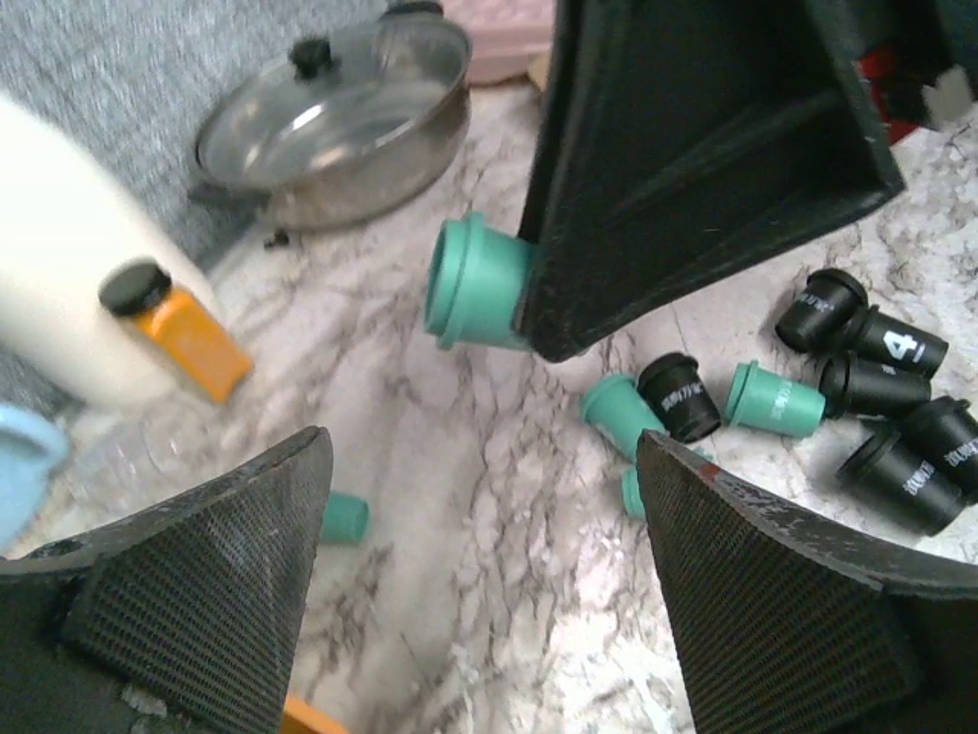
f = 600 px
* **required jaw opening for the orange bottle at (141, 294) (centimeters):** 3.8
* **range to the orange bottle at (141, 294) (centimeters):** 37.4
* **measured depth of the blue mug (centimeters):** 41.8
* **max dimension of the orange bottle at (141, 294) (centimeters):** 10.8
